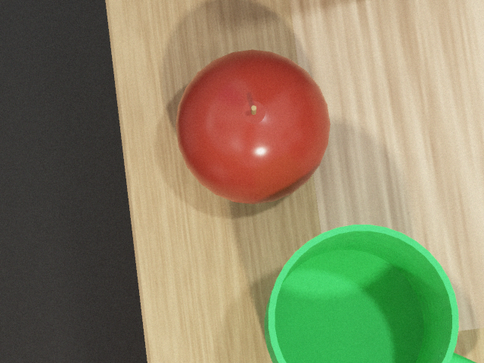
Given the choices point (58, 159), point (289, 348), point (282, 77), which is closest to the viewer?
point (282, 77)

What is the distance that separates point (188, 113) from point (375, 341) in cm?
15.9

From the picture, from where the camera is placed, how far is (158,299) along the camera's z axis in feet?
2.219

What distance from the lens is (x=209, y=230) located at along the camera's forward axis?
682 millimetres

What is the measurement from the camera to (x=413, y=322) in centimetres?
67.0

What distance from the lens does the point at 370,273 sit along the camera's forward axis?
0.674 m

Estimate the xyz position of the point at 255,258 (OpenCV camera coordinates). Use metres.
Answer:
(0.008, 0.042, 0.680)

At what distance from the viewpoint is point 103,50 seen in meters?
1.396

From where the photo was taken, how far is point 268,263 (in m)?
0.679

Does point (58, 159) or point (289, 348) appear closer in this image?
point (289, 348)

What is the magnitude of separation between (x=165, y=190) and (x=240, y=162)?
7.9 centimetres

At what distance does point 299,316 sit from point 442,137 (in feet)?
0.414

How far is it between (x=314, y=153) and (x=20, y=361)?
2.593 ft

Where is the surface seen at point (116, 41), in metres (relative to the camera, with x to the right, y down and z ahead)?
(-0.070, -0.078, 0.698)

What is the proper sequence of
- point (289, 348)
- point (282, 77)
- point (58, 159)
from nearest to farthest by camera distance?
point (282, 77) < point (289, 348) < point (58, 159)

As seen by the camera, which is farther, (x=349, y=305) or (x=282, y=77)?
(x=349, y=305)

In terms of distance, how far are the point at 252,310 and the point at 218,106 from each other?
122 mm

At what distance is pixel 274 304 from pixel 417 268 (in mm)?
85

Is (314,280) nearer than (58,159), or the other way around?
(314,280)

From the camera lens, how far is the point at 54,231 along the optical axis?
1366 mm

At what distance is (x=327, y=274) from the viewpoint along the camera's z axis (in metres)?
0.674

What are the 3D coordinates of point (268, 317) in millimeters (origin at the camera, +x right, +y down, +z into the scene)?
(12, 63, 586)

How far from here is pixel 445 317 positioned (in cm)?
59.9
